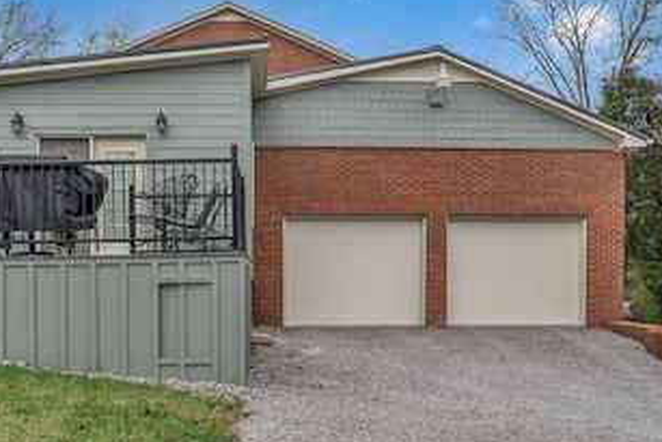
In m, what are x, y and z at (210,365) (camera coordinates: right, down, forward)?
(-1.10, 1.32, 6.81)

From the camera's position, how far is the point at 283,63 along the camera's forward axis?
15546 millimetres

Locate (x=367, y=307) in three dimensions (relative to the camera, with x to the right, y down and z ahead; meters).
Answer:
(0.55, 1.32, 11.50)

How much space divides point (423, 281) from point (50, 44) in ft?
53.0

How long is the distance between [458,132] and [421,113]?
0.63 metres

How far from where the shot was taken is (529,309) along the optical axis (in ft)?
38.4

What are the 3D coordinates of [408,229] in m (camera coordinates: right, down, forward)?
(1.17, 0.15, 11.61)

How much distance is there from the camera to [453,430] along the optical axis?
18.4ft

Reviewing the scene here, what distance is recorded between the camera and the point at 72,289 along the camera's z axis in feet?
22.6

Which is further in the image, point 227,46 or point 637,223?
point 637,223

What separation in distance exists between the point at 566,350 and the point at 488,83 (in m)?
4.26

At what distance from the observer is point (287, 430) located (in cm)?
532

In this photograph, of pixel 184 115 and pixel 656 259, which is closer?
pixel 184 115

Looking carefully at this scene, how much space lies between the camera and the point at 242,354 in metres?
6.82

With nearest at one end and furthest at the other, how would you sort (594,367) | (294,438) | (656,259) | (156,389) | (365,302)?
(294,438), (156,389), (594,367), (365,302), (656,259)

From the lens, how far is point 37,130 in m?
9.80

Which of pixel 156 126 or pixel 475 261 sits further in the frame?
pixel 475 261

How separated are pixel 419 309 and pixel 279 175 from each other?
2928 millimetres

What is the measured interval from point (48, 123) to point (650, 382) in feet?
26.4

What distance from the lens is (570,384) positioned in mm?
8242

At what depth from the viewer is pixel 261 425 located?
5.40 meters

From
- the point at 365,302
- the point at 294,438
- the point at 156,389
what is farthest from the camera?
the point at 365,302

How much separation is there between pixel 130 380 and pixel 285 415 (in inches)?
63.2
